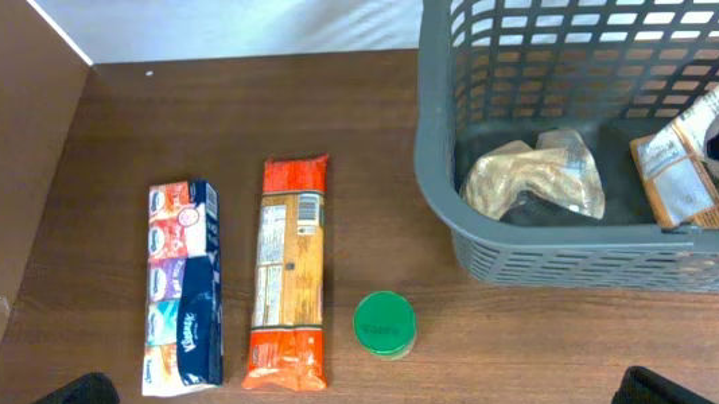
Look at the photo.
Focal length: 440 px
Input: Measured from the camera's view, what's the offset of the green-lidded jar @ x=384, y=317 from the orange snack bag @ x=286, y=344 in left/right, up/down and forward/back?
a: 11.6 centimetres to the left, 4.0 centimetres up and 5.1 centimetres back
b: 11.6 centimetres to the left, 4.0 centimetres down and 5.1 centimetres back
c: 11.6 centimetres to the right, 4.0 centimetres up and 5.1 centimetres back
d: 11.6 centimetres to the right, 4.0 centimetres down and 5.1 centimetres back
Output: c
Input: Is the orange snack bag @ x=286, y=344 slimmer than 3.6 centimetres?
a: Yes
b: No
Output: b
